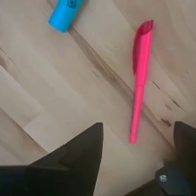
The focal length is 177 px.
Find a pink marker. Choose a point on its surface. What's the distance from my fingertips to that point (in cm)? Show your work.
Where the fingertips would meet: pixel (141, 129), depth ≈ 10.9 cm
Pink marker: pixel (139, 76), depth ≈ 18.5 cm
Ahead = object depth − fingertip depth = 18.5 − 10.9 = 7.6 cm
Right of the fingertips ≈ 0.5 cm
Down from the fingertips ≈ -4.2 cm
Straight-line distance = √(ahead² + right² + down²) = √(7.6² + 0.5² + (-4.2)²) = 8.7 cm
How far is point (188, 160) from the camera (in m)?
0.088
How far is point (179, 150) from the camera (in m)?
0.097
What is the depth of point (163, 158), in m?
0.227
